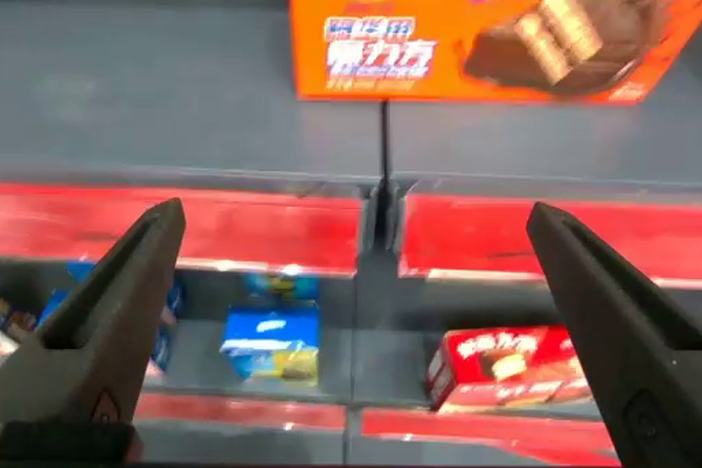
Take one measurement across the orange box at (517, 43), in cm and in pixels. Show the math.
True size ≈ 17.9 cm
Opposite edges: (293, 43), (684, 43)
Size in the image = 684 − 293 = 391 px
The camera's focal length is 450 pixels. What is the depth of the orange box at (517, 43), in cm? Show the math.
Distance from the camera = focal length × true size / size in the image = 450 × 17.9 / 391 = 20.6 cm
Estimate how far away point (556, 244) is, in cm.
11.0
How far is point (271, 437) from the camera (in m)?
0.581
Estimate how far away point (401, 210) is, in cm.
20.9
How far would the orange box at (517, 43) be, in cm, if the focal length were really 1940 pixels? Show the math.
Distance from the camera = focal length × true size / size in the image = 1940 × 17.9 / 391 = 88.8 cm
